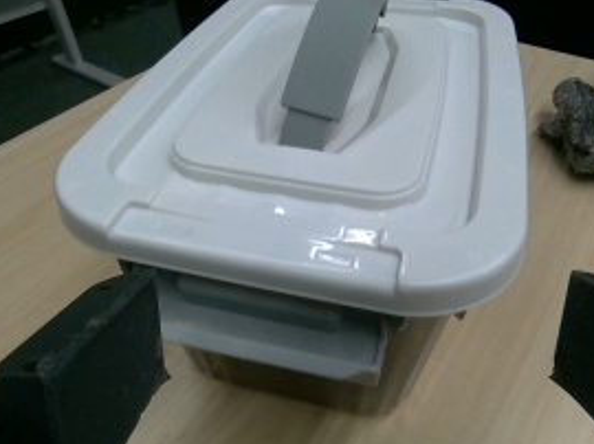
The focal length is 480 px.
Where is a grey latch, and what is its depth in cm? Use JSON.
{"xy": [342, 36], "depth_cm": 18.2}
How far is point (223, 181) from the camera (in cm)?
17.5
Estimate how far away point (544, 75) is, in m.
0.503
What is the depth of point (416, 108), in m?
0.203
